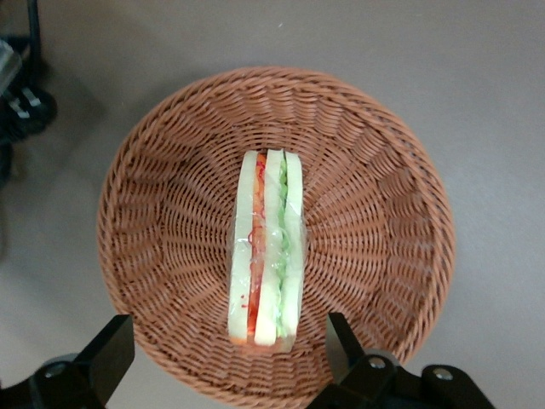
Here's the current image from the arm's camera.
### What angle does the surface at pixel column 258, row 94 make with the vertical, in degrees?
31 deg.

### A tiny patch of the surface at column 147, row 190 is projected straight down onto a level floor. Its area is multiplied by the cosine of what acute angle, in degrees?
61 deg.

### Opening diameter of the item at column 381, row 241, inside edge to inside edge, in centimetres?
26.9 centimeters.

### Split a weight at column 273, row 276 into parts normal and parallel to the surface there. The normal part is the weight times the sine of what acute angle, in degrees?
47 deg.

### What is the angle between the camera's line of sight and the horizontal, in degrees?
78 deg.

